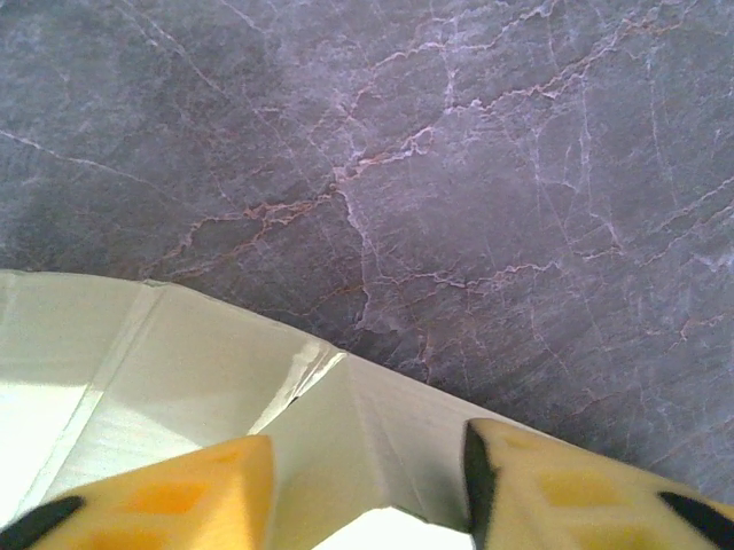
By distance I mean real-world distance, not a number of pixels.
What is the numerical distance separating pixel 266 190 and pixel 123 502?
0.068 m

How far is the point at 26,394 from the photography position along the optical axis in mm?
105

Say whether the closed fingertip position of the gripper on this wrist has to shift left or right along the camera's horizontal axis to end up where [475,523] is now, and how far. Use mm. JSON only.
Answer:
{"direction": "right", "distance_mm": 21}

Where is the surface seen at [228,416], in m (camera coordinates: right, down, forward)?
(-0.036, 0.038, 0.121)

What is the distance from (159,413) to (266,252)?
5.0cm

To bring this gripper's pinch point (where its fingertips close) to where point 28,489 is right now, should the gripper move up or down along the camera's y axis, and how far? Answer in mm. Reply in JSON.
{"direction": "down", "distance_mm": 20}

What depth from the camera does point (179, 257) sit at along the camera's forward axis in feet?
0.346

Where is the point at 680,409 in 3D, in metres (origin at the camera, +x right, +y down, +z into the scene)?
(0.137, 0.057, 0.191)

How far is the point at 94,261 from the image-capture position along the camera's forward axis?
0.100 meters

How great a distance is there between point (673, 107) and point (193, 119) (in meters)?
0.133

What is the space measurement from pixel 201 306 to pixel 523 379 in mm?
109

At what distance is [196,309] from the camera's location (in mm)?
111

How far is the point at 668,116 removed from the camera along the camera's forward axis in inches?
5.19

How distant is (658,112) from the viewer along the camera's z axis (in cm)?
13.0

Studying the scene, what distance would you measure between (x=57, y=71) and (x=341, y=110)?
2.23 inches

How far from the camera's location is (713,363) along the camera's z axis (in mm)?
186

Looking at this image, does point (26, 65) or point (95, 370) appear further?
point (95, 370)

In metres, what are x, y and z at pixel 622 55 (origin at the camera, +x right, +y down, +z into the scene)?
(0.070, -0.059, 0.120)

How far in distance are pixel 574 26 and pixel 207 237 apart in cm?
10.5

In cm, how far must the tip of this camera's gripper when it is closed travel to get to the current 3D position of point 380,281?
4.5

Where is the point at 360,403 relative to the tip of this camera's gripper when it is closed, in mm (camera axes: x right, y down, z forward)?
(-1, -6, 8)

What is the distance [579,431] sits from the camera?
176 millimetres

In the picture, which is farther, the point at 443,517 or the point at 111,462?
the point at 111,462

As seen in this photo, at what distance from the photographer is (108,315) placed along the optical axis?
105mm

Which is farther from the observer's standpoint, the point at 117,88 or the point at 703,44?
the point at 703,44
